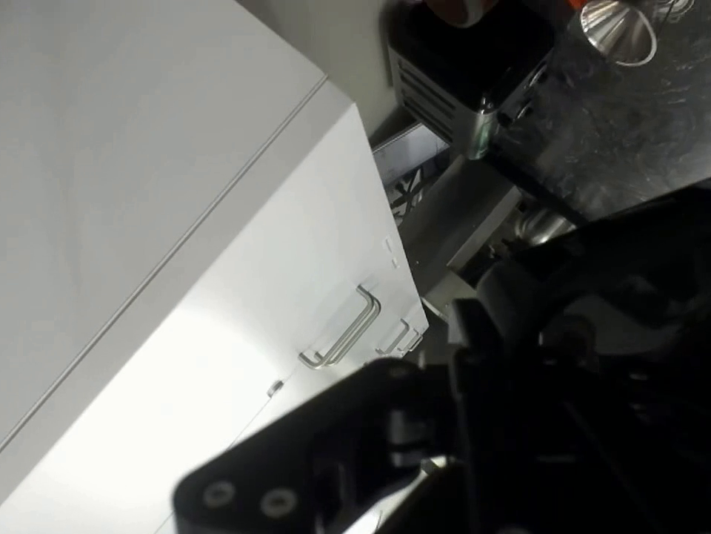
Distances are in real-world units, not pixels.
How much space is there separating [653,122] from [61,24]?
90.7cm

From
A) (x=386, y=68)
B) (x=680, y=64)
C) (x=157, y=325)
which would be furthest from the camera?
(x=386, y=68)

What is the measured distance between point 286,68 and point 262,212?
0.079 m

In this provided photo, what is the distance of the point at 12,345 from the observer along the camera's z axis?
0.953 ft

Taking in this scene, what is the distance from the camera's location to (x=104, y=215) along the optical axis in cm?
30.1

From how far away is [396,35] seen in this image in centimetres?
97.8

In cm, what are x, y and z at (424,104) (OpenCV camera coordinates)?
(13.9, -32.9, 109.4)

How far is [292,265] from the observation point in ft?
1.309

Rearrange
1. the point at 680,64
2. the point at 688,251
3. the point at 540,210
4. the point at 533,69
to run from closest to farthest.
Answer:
the point at 688,251, the point at 680,64, the point at 533,69, the point at 540,210

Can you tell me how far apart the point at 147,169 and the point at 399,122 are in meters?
1.101

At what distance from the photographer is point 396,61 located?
1017 millimetres

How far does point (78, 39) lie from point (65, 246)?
11.8 cm

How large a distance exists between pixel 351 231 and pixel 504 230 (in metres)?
1.286

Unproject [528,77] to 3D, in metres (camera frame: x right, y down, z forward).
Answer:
(0.298, -0.326, 0.924)

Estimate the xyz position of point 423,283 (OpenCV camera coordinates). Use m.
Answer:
(0.200, 0.049, 1.587)

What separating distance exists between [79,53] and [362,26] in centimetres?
71.3

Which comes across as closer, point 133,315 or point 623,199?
point 133,315

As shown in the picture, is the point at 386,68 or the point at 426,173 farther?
the point at 426,173

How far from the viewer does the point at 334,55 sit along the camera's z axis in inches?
37.00

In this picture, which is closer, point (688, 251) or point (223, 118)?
point (688, 251)

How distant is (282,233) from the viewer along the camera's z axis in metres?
0.340

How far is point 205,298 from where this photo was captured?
314mm

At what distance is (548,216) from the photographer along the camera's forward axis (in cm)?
154.7
